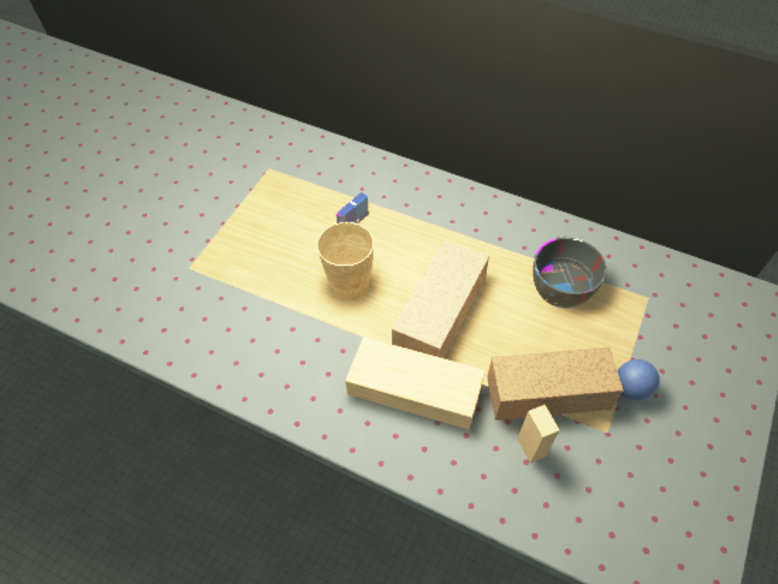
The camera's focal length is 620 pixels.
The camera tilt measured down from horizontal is 54 degrees.
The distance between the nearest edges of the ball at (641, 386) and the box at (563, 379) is 8 millimetres.
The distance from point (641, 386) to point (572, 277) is 220 millimetres.
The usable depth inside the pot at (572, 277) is 48 millimetres.
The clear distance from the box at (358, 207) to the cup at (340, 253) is 65 millimetres.
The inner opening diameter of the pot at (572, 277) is 99 millimetres.
